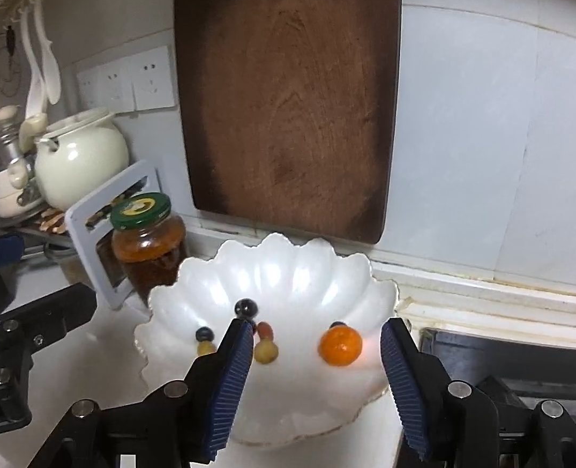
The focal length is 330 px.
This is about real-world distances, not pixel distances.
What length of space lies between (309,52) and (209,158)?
19.0 cm

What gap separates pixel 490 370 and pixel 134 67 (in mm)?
623

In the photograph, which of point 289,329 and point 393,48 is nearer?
point 393,48

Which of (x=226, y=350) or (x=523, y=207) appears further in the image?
(x=523, y=207)

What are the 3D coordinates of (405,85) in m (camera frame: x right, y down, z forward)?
(0.118, -0.153, 0.298)

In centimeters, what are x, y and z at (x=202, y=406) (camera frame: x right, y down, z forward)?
(-2.3, 4.3, 7.4)

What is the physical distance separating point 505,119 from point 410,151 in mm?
112

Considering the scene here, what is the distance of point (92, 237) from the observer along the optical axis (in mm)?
374

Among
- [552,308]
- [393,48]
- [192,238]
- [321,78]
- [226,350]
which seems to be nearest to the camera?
[226,350]

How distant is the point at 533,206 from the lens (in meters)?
0.298

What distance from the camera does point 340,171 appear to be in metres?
0.346

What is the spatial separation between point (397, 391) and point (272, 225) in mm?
384

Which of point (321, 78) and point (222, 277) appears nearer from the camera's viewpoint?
point (321, 78)

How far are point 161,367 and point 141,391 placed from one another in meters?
0.066

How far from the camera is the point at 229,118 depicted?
370 millimetres

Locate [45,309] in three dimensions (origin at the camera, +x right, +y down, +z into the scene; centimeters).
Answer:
(-9.6, 2.9, 10.2)

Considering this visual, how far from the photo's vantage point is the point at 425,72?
283 millimetres

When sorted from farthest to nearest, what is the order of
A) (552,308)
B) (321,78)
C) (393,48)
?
(552,308), (321,78), (393,48)

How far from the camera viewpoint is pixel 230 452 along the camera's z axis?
0.263 meters

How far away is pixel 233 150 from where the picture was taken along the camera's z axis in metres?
0.392

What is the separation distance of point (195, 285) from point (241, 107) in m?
0.222

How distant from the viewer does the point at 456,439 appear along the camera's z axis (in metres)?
0.057

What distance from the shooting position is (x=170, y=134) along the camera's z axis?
1.497ft
